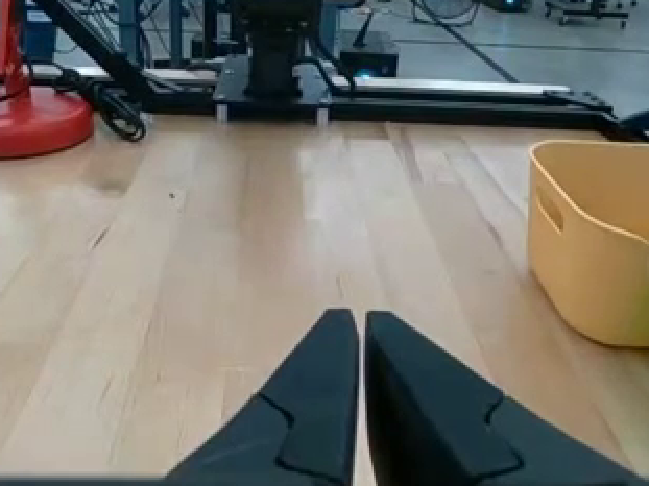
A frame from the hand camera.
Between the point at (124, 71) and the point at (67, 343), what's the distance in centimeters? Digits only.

42.2

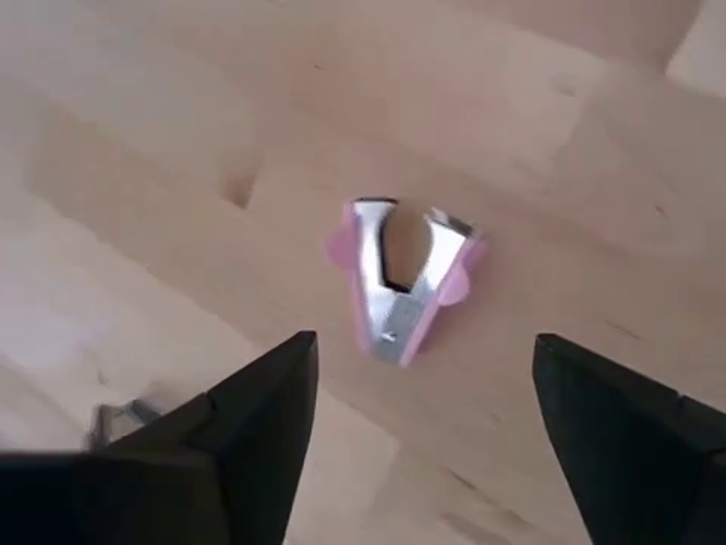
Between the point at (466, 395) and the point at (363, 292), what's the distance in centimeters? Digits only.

5.0

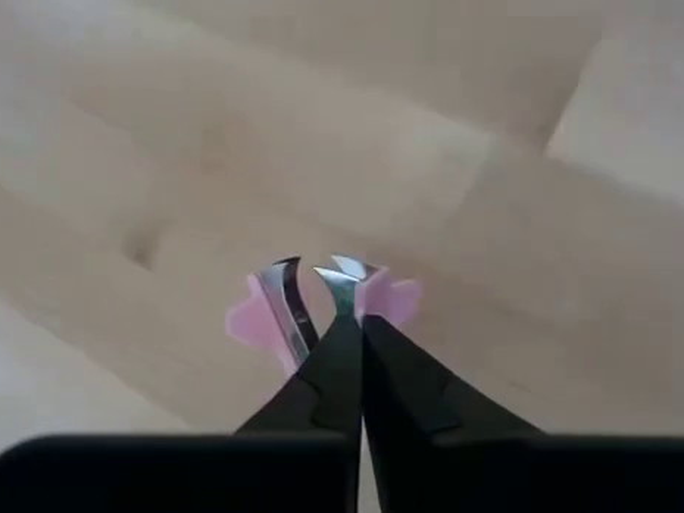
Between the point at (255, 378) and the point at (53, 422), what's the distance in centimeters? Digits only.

10.0

